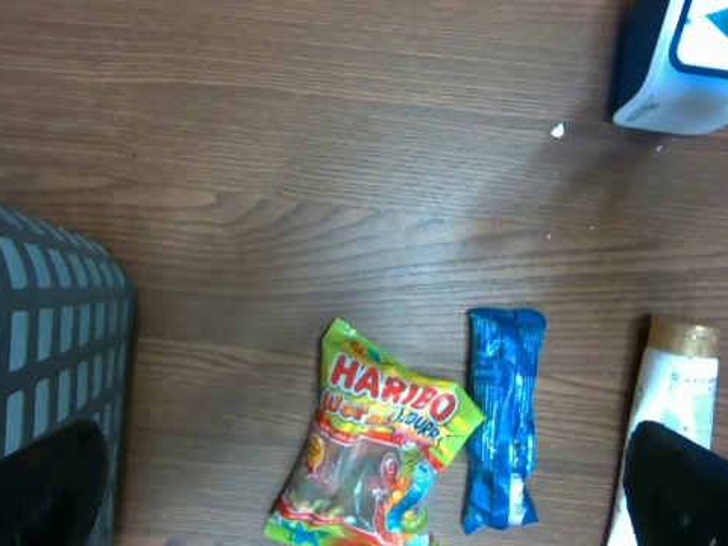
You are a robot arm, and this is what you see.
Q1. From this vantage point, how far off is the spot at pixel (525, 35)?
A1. The depth is 42 centimeters.

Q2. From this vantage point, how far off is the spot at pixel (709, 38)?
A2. The depth is 35 centimeters.

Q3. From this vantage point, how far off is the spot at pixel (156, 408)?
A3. The depth is 40 centimeters.

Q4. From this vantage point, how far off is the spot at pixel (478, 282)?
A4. The depth is 41 centimeters.

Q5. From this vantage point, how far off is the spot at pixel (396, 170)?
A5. The depth is 41 centimeters.

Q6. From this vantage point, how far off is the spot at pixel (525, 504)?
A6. The depth is 38 centimeters.

